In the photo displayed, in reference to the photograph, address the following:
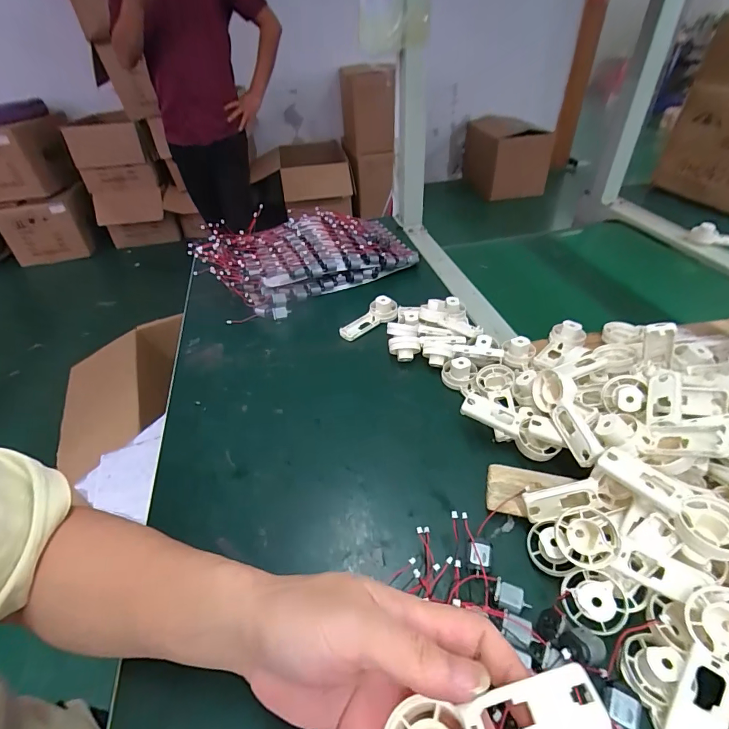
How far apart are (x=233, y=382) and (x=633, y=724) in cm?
44.5

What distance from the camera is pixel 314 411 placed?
1.491 ft

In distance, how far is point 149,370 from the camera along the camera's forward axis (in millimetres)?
1219

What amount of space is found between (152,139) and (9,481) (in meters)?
2.453

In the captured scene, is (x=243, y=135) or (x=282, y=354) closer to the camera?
(x=282, y=354)

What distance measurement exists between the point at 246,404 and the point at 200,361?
0.116m

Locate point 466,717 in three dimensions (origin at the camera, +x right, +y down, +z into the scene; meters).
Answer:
(0.043, 0.150, 0.176)

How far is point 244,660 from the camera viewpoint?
0.207 metres

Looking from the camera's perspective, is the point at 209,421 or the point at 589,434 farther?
the point at 209,421

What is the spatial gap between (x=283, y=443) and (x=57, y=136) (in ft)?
8.813

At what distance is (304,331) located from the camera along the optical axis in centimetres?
57.0

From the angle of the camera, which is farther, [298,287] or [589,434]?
[298,287]

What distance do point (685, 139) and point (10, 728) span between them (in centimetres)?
127.9

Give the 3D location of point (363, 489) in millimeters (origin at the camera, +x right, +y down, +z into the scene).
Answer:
(-1, 117, 385)

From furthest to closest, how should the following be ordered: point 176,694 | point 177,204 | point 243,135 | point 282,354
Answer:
point 177,204, point 243,135, point 282,354, point 176,694

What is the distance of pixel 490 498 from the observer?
13.89 inches

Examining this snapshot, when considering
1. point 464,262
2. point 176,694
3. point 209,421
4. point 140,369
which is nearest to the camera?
point 176,694

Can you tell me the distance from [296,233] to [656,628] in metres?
0.647

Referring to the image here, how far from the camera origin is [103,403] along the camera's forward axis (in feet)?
3.972

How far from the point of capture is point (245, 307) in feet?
1.962

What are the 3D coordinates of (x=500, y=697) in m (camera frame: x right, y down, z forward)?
(0.059, 0.144, 0.179)

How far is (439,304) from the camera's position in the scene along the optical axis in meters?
0.538

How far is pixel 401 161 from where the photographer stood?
78.7cm
